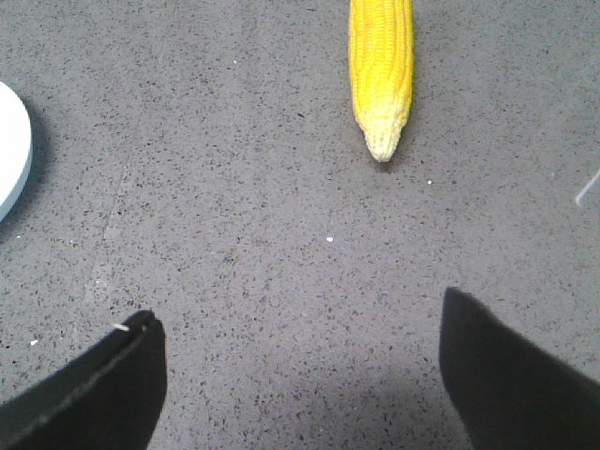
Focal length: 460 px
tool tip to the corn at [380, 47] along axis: 26.0cm
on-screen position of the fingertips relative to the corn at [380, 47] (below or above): Below
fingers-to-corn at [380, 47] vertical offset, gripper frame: Up: 6.6cm
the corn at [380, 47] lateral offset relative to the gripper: Right: 5.5cm
